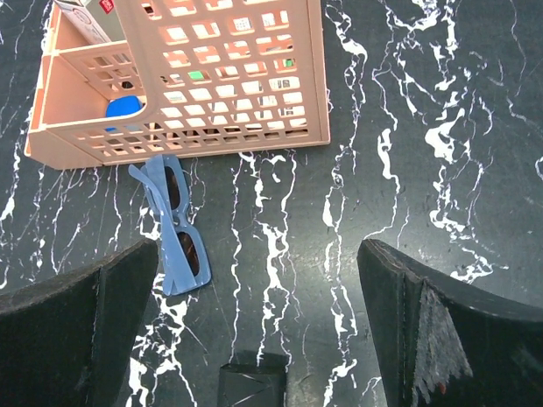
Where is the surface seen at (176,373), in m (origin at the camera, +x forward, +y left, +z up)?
(0.320, 0.089, -0.159)

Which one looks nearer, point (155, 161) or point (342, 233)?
point (342, 233)

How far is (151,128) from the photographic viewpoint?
32.3 centimetres

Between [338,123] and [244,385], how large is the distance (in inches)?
10.20

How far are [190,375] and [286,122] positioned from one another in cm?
24.9

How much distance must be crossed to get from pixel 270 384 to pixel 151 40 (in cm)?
26.1

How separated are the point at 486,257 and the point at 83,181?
1.381 feet

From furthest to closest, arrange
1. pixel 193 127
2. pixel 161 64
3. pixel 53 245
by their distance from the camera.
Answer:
1. pixel 53 245
2. pixel 193 127
3. pixel 161 64

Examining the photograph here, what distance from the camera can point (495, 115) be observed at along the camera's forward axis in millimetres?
330

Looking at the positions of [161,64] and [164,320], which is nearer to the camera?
[161,64]

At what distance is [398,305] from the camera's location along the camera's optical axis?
10.4cm

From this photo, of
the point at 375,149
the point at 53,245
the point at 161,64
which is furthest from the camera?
the point at 53,245

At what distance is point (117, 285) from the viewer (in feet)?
0.346

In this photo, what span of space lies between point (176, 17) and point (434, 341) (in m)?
0.202

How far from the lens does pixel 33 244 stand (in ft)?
1.261

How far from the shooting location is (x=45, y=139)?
326mm

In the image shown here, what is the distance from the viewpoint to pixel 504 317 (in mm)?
58

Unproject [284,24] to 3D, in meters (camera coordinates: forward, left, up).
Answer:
(0.203, -0.008, 0.105)

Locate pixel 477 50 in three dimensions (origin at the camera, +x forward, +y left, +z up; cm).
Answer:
(35.0, -21.3, 15.8)

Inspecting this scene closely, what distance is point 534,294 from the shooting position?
28.3cm

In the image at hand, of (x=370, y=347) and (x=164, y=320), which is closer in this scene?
(x=370, y=347)

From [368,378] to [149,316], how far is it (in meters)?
0.212

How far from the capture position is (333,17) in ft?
1.284
